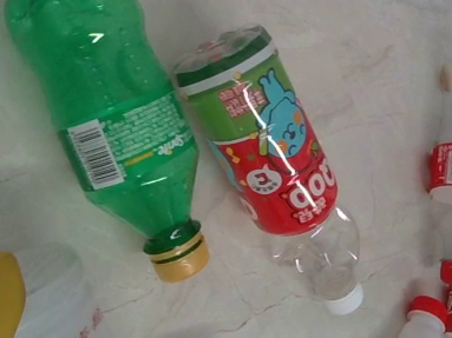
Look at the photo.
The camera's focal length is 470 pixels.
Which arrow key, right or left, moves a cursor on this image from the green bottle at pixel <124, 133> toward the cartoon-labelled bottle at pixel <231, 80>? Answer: right
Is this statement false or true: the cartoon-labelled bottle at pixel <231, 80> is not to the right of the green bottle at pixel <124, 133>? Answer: false
